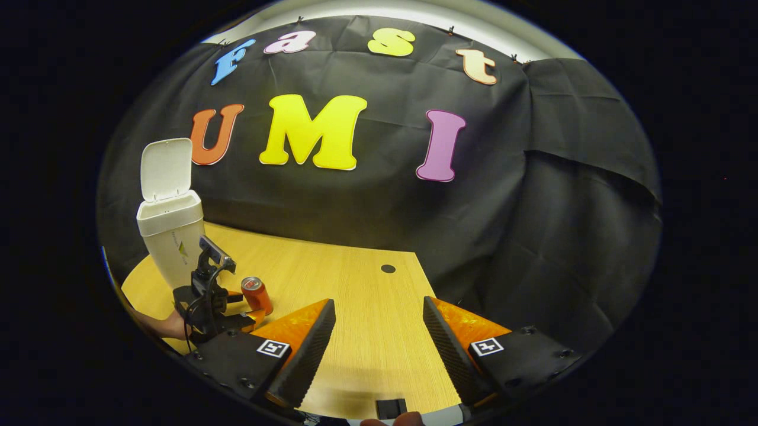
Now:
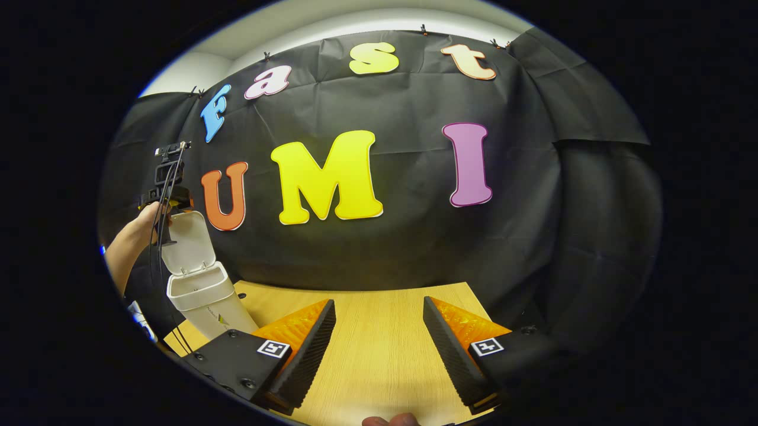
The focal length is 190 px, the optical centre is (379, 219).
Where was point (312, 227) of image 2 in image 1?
[288, 170]
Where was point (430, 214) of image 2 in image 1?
[395, 179]
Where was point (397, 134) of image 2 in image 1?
[386, 107]
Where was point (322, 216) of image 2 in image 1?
[300, 161]
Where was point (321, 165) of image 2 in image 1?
[312, 118]
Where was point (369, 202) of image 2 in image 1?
[346, 156]
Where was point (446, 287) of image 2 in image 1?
[397, 254]
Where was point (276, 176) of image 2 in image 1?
[269, 119]
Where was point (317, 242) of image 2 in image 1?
[287, 184]
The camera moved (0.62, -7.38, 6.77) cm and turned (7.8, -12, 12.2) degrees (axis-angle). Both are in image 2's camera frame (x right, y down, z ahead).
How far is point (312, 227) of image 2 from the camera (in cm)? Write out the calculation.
Same point in image 1: (288, 170)
Lens distortion: too large to triangulate
Estimated depth ≈ 60.1 cm
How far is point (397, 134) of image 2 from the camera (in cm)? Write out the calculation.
Same point in image 1: (386, 107)
Lens distortion: too large to triangulate
Estimated depth ≈ 53.0 cm
